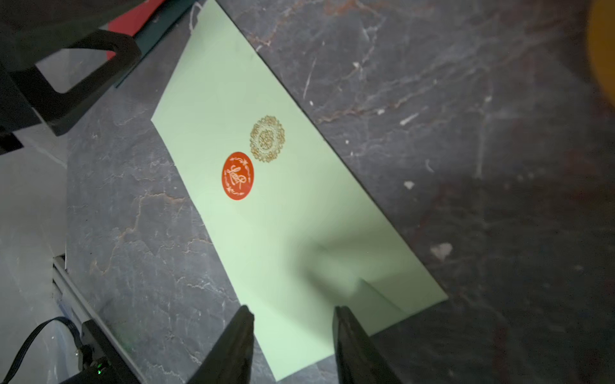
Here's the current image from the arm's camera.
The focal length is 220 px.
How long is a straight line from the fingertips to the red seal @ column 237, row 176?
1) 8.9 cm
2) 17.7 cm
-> 1)
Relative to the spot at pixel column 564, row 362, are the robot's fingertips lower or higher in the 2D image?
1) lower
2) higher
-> 2)
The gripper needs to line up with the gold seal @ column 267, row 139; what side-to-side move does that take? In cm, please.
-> 1.9 cm left.
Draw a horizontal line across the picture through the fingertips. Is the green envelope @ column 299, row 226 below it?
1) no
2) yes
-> 1)
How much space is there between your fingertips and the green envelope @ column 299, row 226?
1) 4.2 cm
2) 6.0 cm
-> 1)
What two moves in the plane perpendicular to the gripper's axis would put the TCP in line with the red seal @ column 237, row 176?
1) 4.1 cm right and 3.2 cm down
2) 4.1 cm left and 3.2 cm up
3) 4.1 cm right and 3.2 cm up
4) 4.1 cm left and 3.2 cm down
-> 2)
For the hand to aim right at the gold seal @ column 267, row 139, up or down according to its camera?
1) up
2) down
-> 1)
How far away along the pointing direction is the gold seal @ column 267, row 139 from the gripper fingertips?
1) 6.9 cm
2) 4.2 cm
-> 1)
